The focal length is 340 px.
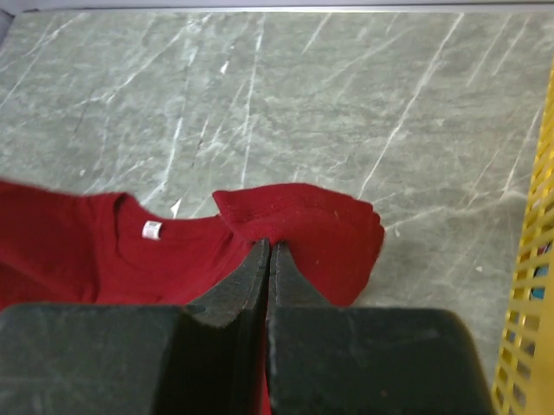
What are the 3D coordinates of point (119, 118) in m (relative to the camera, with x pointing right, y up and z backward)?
(-0.238, 0.127, -0.489)

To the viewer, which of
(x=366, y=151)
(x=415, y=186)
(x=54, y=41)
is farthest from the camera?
(x=54, y=41)

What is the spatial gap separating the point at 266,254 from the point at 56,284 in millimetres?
395

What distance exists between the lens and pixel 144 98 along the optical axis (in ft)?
1.583

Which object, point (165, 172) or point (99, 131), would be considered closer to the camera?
point (165, 172)

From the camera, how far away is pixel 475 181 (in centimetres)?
32.2

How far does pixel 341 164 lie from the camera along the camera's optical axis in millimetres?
367

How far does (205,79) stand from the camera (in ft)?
1.495

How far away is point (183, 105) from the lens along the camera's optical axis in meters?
0.457

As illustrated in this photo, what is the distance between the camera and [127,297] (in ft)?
1.277

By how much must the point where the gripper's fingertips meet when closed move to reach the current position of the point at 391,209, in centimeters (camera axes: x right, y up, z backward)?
(11.3, 1.5, -19.0)

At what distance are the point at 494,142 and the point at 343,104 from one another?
158 millimetres

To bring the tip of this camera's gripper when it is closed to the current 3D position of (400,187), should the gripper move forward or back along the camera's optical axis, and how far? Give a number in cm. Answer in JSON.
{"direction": "forward", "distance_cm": 19.3}

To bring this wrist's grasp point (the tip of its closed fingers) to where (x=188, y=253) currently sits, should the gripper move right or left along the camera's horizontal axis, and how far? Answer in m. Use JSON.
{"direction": "left", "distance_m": 0.104}

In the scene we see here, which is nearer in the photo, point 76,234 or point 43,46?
point 76,234

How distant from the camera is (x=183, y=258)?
387 mm

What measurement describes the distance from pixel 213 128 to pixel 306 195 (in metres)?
0.277

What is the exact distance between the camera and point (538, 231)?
241 millimetres

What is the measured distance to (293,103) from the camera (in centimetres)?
40.5

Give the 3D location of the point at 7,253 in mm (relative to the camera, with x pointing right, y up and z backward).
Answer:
(-337, -59, -410)

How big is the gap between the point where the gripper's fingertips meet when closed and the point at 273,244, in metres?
0.011

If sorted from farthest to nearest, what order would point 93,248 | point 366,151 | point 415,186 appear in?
point 93,248 → point 366,151 → point 415,186

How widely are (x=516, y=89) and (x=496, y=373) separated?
263 millimetres

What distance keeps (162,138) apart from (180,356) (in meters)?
0.458

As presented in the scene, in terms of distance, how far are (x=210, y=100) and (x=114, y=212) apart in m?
0.191

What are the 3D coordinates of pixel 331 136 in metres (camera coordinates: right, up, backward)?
(0.053, 0.078, -0.379)
